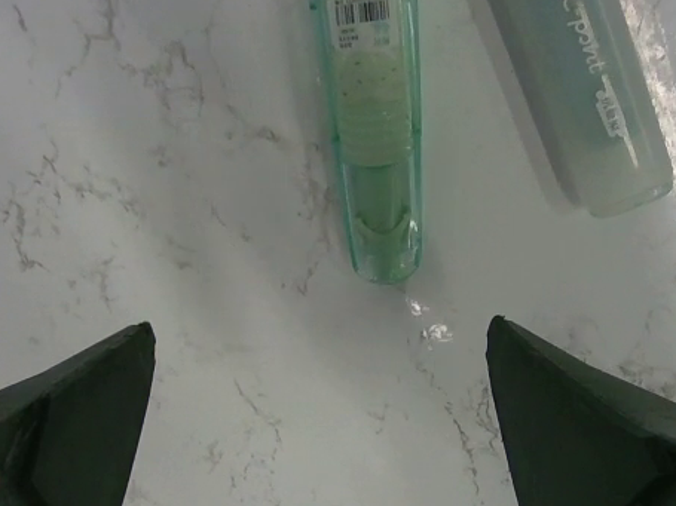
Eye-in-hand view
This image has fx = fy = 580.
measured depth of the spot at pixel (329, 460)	20.9 cm
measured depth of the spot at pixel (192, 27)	16.1 cm
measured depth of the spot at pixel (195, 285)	19.0 cm
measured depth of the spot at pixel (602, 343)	18.2 cm
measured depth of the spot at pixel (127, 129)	17.4 cm
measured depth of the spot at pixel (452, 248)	17.6 cm
